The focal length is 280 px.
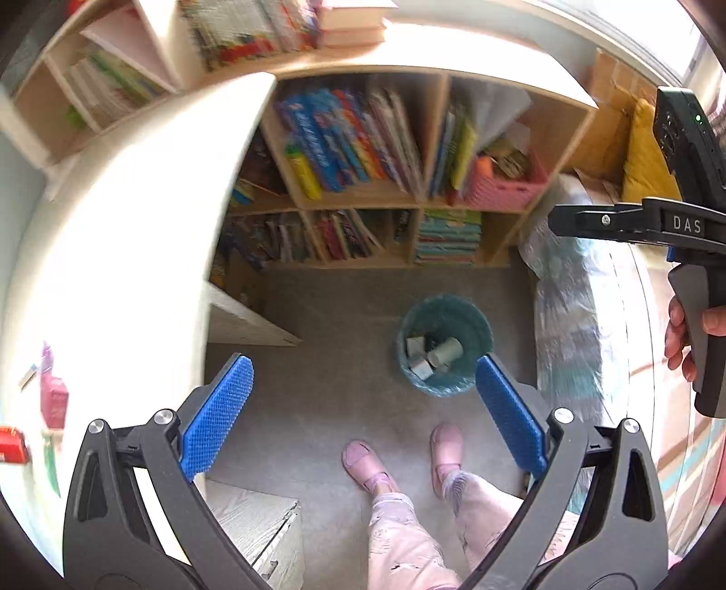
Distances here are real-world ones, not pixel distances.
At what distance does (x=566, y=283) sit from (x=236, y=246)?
3.121 ft

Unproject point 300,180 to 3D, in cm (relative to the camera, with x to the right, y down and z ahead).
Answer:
(-14.3, -23.2, 58.8)

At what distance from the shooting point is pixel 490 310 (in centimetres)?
92.9

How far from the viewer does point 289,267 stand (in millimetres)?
1011

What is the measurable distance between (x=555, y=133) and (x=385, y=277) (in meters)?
0.716

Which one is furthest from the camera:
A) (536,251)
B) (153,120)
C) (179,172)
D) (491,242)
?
(491,242)

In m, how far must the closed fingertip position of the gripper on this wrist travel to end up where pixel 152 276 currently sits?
0.190

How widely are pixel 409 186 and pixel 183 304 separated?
0.547 meters

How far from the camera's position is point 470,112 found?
0.408 m

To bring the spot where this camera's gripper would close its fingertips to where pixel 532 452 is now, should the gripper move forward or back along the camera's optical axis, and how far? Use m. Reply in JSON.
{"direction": "back", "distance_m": 0.073}

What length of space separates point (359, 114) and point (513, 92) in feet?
0.975

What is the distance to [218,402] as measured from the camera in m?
0.078

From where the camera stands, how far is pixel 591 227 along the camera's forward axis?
0.111 m

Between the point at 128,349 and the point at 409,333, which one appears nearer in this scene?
the point at 128,349

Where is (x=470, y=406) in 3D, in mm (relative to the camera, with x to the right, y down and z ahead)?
(352, 406, 820)

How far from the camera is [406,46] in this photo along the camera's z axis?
324 millimetres

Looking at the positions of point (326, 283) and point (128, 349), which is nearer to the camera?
point (128, 349)

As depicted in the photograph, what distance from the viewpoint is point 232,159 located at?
0.748 ft

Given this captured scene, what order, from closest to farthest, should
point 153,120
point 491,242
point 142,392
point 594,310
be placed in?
point 142,392 → point 153,120 → point 594,310 → point 491,242

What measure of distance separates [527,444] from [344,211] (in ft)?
2.421

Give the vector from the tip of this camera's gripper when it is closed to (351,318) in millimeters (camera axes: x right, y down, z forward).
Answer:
(-42, 82, 808)

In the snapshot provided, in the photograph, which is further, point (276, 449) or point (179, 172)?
point (276, 449)

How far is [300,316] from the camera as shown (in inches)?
37.30

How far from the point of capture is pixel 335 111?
1.532ft

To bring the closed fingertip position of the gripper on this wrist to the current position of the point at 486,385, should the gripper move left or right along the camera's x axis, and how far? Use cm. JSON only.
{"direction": "right", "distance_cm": 4.7}

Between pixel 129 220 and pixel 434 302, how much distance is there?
637mm

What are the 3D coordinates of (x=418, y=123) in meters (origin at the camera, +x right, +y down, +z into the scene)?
(0.107, -0.319, 0.483)
